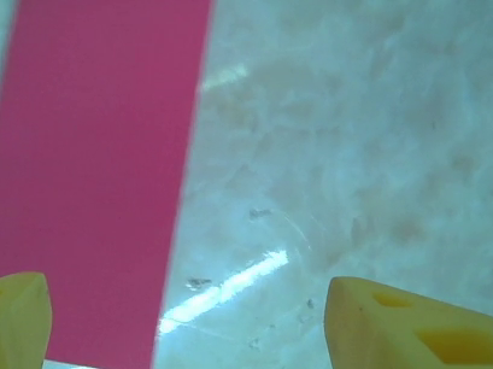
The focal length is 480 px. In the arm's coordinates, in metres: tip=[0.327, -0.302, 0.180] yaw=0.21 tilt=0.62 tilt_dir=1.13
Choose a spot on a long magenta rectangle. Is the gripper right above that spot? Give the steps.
Long magenta rectangle: at (87, 147)
Where the gripper would land: (66, 201)
Gap right in the picture ≈ 0.010 m
Gap up in the picture ≈ 0.027 m
Picture right, in the arm's axes = (cos(yaw), sin(yaw)) = (cos(0.21), sin(0.21)) = (0.978, 0.208)
Picture up, in the arm's axes = (-sin(yaw), cos(yaw)) = (-0.208, 0.978)
Move = gap right × picture right + gap up × picture up = 0.010 × (0.978, 0.208) + 0.027 × (-0.208, 0.978) = (0.004, 0.028) m
Goal = tip + move = (0.327, -0.302) + (0.004, 0.028) = (0.331, -0.274) m
Length of the move = √(0.004² + 0.028²) = 0.028 m
Lined up (within 0.02 m)? 0.028 ≥ 0.02, so no
